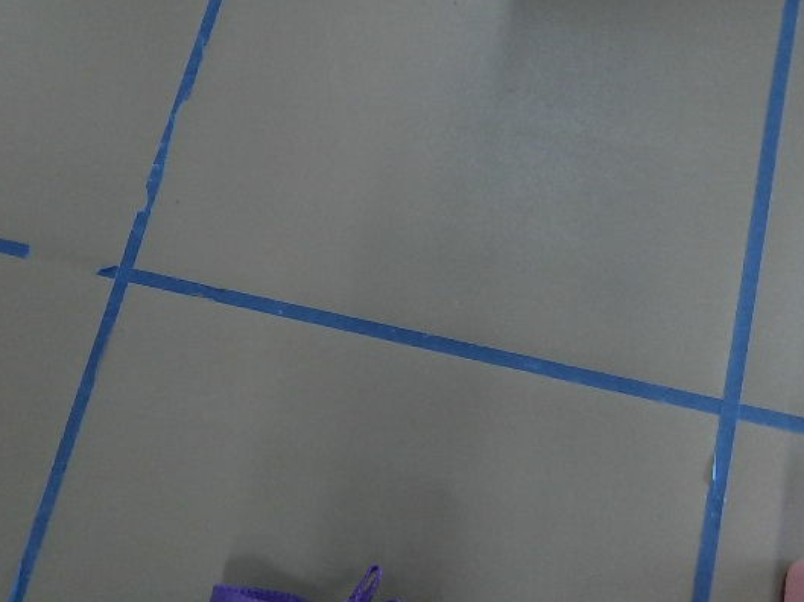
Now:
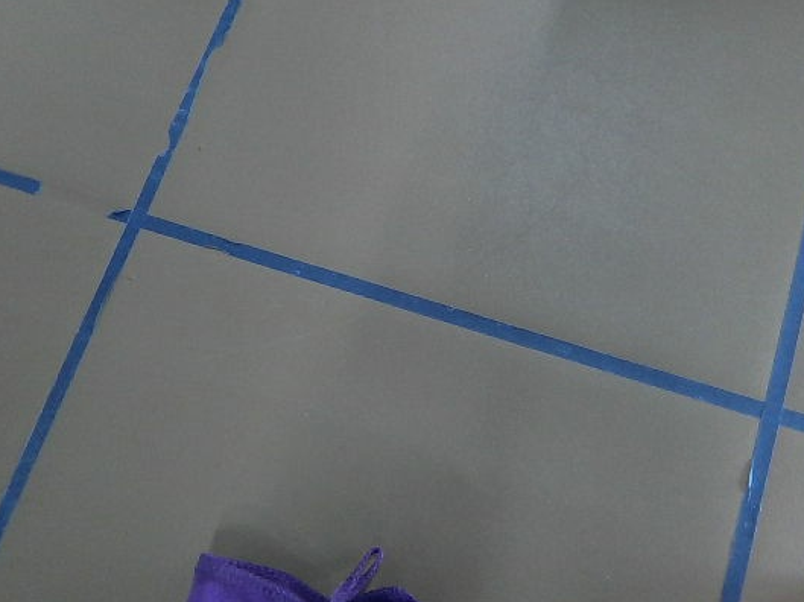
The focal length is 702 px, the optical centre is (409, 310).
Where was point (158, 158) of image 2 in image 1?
[139, 214]
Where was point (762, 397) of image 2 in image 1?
[719, 395]
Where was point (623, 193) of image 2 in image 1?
[579, 212]
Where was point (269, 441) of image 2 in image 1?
[267, 474]
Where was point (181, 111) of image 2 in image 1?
[156, 166]
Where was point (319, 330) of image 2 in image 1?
[305, 366]
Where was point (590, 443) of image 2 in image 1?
[564, 451]
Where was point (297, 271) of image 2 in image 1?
[279, 311]
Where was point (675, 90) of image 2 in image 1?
[621, 108]
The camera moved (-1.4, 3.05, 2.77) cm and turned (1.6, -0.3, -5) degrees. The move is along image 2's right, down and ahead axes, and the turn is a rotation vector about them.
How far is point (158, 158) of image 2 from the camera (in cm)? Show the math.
In image 1: (139, 214)
Lens distortion: small
Corrected for the turn = (139, 214) rotated by (-1.6, 0.3, 5) degrees = (153, 211)
Disparity in y = 211 − 158 = 53 px
Pixels from centre = 211 − 310 = -99 px
Depth = (focal length × move down − pixels from centre × move ahead) / disparity = (702 × 3.05 − (-99) × 2.77) / 53 = (2141.1 − (-274.23)) / 53 = 2415.33 / 53 = 45.6 cm
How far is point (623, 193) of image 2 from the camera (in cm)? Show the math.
In image 1: (579, 212)
Lens distortion: small
Corrected for the turn = (579, 212) rotated by (-1.6, 0.3, 5) degrees = (589, 247)
Disparity in y = 247 − 193 = 54 px
Pixels from centre = 247 − 310 = -63 px
Depth = (focal length × move down − pixels from centre × move ahead) / disparity = (702 × 3.05 − (-63) × 2.77) / 54 = (2141.1 − (-174.51)) / 54 = 2315.61 / 54 = 42.9 cm
